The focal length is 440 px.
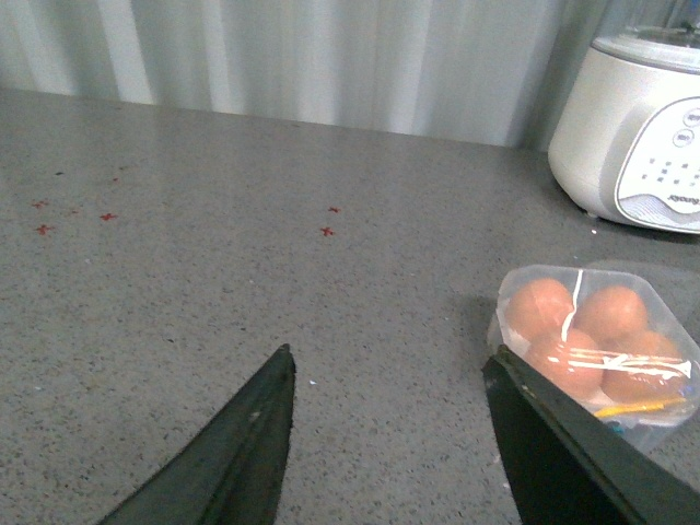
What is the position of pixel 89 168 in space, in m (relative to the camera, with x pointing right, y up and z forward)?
(-0.297, 0.114, 0.495)

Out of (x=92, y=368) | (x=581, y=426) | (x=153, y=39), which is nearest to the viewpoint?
(x=581, y=426)

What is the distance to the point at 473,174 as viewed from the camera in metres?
0.592

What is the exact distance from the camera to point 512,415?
0.085 m

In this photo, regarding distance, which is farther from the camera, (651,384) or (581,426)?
(651,384)

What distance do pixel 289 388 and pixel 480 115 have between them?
26.81 inches

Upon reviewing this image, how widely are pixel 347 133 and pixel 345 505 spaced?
580 mm

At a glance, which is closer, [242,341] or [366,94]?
[242,341]

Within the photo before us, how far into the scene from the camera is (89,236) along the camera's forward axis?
38.1 cm

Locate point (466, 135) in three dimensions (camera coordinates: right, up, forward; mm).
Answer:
(188, 215, 699)

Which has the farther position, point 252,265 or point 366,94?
point 366,94

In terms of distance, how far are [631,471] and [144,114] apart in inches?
29.90

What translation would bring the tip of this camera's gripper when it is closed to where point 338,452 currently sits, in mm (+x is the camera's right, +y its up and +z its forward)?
(-15, -77, 132)

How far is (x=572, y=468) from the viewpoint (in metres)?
0.068

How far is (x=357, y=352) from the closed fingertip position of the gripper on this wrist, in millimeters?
197

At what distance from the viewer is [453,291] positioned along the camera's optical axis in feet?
1.194

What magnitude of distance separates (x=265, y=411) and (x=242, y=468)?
0.012 meters

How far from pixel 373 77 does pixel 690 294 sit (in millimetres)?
499

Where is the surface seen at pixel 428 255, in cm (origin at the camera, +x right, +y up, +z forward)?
(7.3, 1.3, 40.6)

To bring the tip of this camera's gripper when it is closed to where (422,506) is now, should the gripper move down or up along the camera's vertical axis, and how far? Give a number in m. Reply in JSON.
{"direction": "down", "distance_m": 0.096}

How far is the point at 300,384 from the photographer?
0.882 feet

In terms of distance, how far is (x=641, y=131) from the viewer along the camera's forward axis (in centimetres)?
41.0

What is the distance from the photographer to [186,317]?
308 millimetres

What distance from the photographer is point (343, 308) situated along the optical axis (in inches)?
13.06

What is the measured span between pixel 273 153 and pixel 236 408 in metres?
0.547

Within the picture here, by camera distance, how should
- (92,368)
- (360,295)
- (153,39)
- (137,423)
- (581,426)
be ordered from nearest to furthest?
(581,426) < (137,423) < (92,368) < (360,295) < (153,39)

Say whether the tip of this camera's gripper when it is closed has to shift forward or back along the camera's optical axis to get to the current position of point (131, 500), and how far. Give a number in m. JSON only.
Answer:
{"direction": "back", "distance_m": 0.044}
